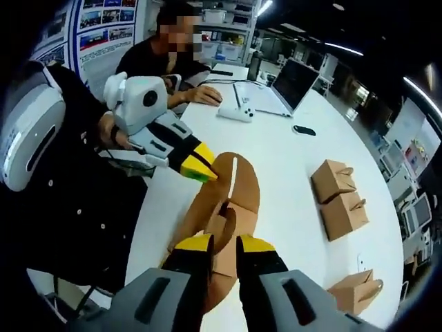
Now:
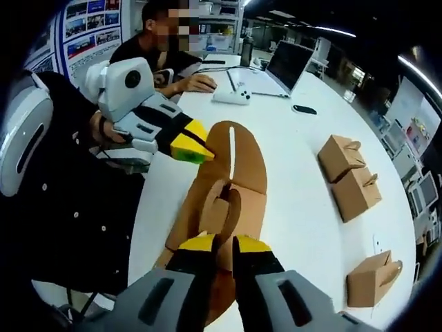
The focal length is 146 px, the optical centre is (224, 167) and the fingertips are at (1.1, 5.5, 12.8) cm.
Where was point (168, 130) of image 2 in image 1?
[179, 150]
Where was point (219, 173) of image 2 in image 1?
[220, 192]
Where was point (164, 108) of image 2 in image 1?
[176, 127]
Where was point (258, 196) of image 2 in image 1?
[251, 214]
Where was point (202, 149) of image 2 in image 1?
[208, 170]
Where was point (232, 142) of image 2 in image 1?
[234, 169]
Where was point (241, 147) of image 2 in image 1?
[241, 173]
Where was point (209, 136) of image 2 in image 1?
[215, 161]
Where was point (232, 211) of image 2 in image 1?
[228, 226]
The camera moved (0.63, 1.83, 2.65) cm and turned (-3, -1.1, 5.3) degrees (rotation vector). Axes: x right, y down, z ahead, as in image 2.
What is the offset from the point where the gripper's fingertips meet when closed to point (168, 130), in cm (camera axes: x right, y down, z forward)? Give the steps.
Match in image 1: (179, 150)
Lens distortion: too large to triangulate
Estimated depth: about 15.6 cm
Right of the camera: about -6.4 cm
Down from the camera: about -4.2 cm
From the fingertips = (right, down, depth) - fingertips = (-6.4, -4.2, 15.6) - (1.1, 5.5, 12.8) = (-7.5, -9.7, 2.8) cm
Between the fingers? no
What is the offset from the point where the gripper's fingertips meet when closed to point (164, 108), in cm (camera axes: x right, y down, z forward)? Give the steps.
Match in image 1: (176, 127)
Lens distortion: too large to triangulate
Estimated depth: about 17.1 cm
Right of the camera: about -7.9 cm
Down from the camera: about -7.8 cm
From the fingertips = (right, down, depth) - fingertips = (-7.9, -7.8, 17.1) - (1.1, 5.5, 12.8) = (-9.0, -13.3, 4.3) cm
Between the fingers? no
